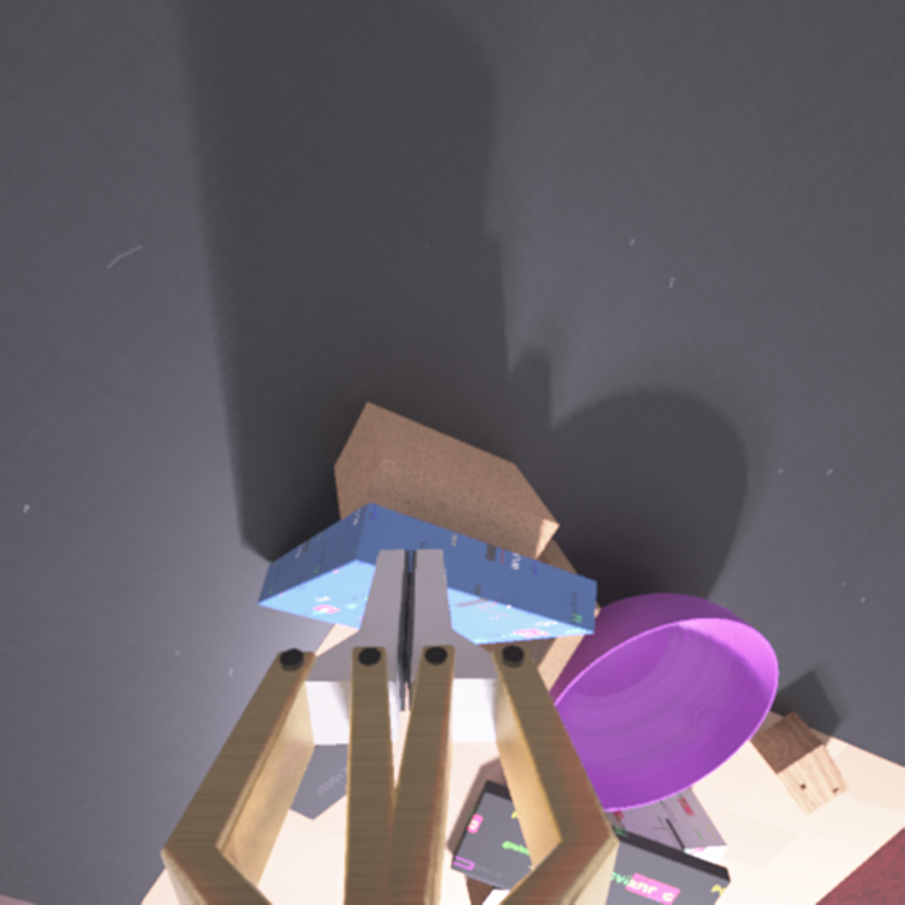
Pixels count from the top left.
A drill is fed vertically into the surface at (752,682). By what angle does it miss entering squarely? 78 deg
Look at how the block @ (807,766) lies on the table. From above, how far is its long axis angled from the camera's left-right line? 55 deg
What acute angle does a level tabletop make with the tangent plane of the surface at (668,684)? 37 deg
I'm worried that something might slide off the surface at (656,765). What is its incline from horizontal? 73 deg
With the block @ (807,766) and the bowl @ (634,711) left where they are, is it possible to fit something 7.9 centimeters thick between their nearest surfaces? yes
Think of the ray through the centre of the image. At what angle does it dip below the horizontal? 61 deg
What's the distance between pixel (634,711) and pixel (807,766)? 17.2 centimeters
